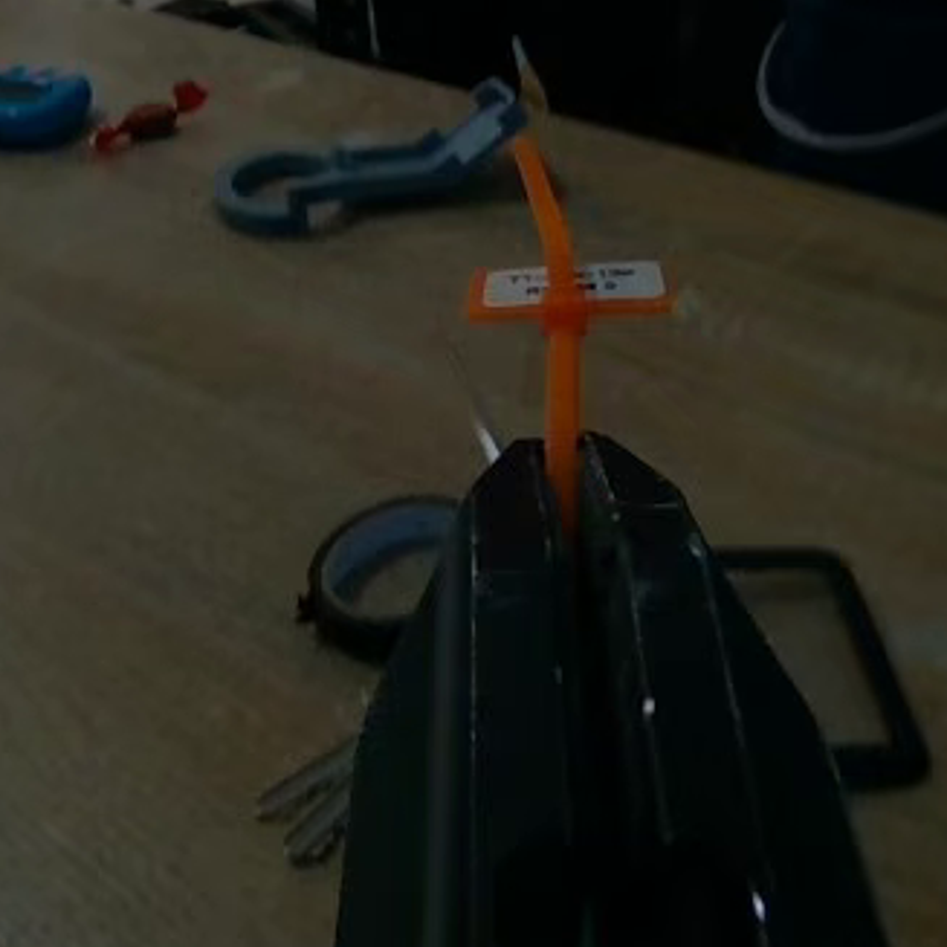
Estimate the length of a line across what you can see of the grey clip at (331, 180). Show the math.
Actual size ≈ 13.9 cm
Opposite edges: (222, 215), (526, 120)
Size in pixels = √((526 - 222)² + (215 - 120)²) = 318 px
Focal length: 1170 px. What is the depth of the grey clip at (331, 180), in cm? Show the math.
Distance from the camera = focal length × actual size / size in pixels = 1170 × 13.9 / 318 = 51.1 cm
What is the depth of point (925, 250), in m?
0.474
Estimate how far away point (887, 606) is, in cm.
31.5
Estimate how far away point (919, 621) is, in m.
0.311
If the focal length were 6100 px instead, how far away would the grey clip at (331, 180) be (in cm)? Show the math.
Distance from the camera = focal length × actual size / size in pixels = 6100 × 13.9 / 318 = 266.6 cm
